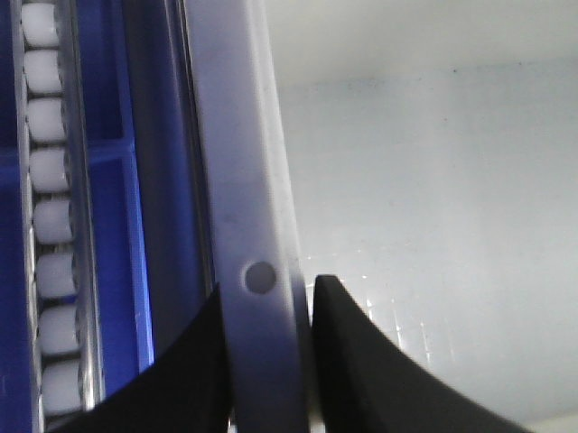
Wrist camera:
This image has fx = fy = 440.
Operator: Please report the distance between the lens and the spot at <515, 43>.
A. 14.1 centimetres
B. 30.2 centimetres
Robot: B. 30.2 centimetres
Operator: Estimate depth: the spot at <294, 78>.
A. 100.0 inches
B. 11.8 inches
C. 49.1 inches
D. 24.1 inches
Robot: B. 11.8 inches
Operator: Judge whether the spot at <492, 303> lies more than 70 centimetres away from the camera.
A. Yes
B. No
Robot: B. No
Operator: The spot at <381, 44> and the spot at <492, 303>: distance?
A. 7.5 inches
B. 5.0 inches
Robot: A. 7.5 inches
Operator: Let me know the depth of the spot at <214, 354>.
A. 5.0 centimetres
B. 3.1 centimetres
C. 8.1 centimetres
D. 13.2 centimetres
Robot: C. 8.1 centimetres
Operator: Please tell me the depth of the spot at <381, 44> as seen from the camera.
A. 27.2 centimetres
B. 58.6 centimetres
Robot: A. 27.2 centimetres
